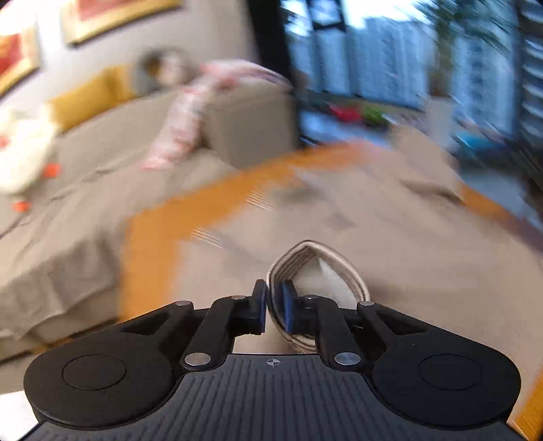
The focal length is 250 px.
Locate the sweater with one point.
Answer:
(315, 268)

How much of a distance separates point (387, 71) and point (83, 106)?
102.21 inches

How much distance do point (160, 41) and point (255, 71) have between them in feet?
2.59

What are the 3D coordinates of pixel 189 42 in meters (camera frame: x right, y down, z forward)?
(-0.463, -1.016, 1.094)

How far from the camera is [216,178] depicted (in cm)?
70.9

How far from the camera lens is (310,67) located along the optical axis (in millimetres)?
3013

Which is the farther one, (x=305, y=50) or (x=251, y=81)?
(x=305, y=50)

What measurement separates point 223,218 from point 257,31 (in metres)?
1.02

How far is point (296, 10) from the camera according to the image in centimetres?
240.8

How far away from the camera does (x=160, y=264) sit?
11.96 inches

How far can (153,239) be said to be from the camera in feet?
1.16

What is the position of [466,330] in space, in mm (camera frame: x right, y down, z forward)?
(162, 88, 152)

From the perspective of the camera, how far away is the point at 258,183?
43.3cm

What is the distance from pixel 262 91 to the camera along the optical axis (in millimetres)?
655

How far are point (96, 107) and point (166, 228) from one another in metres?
1.13

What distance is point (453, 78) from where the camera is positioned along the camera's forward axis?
1.20 m

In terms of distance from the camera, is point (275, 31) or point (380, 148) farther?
point (275, 31)

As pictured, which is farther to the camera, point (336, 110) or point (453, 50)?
point (336, 110)
